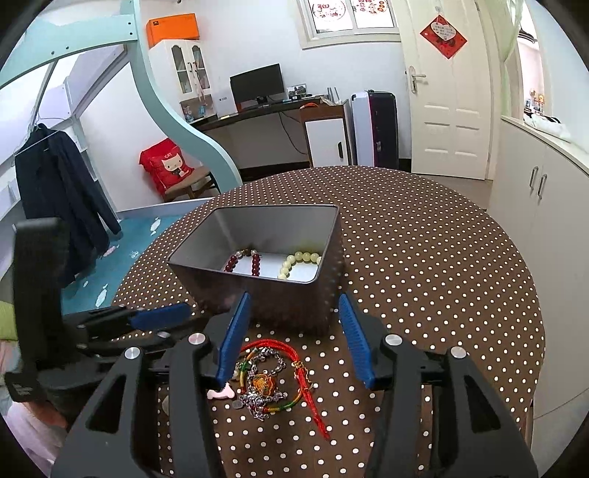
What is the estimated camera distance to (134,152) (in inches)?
54.19

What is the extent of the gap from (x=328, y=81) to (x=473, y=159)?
5.093ft

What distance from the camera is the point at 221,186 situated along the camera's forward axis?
864 mm

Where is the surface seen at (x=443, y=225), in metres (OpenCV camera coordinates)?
(0.194, -0.018, 0.248)

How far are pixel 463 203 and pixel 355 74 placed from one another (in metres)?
1.923

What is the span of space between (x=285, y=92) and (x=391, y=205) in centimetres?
199.6

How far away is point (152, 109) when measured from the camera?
688 millimetres

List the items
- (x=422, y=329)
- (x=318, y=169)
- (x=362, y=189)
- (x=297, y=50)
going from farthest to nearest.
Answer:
(x=297, y=50), (x=318, y=169), (x=362, y=189), (x=422, y=329)

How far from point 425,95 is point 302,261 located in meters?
2.031

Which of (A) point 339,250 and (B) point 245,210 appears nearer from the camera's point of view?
(A) point 339,250

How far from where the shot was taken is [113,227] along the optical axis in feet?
3.393

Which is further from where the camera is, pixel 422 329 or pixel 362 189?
pixel 362 189

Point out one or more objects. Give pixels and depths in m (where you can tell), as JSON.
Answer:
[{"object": "pendant", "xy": [272, 382], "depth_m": 0.144}, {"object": "dark red bead bracelet", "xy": [245, 262]}, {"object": "grey metal tin", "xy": [295, 302], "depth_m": 0.156}, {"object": "pale green bead bracelet", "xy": [298, 262]}, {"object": "brown polka-dot cloth", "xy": [423, 279], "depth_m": 0.196}]

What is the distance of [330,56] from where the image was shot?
1.507 metres

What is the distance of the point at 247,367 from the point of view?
161mm

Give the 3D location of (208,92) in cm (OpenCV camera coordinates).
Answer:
(-88.1, -152.7, 186.4)

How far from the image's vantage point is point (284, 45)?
1.514 metres

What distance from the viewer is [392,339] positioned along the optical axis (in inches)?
2.80
